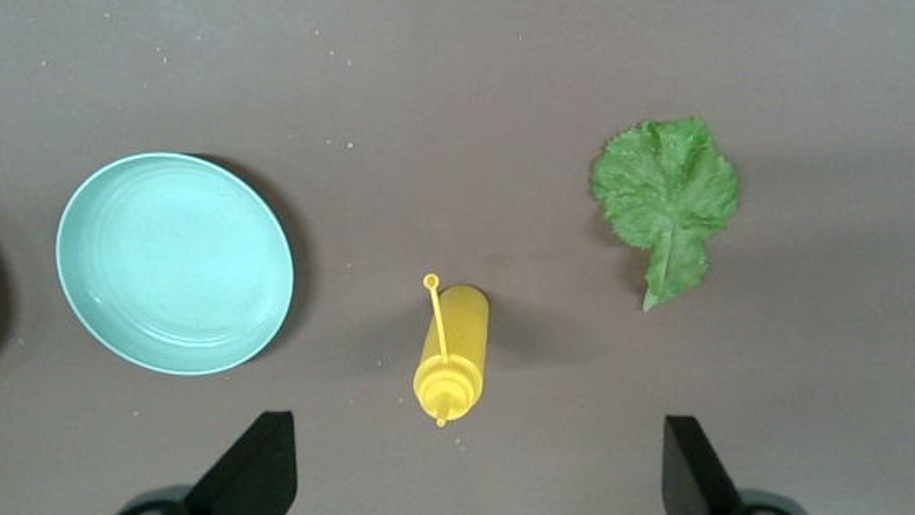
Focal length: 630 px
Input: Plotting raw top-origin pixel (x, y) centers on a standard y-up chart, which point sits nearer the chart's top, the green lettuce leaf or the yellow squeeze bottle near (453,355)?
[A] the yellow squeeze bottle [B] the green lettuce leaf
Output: [A] the yellow squeeze bottle
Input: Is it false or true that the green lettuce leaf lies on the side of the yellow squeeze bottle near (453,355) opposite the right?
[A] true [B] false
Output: [B] false
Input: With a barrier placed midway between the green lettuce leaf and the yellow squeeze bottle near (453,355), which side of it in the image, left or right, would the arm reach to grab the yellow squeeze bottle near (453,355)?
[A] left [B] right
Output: [A] left
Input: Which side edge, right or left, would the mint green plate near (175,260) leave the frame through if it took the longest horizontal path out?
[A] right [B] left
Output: [A] right
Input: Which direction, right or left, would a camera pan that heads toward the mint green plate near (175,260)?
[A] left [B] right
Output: [A] left
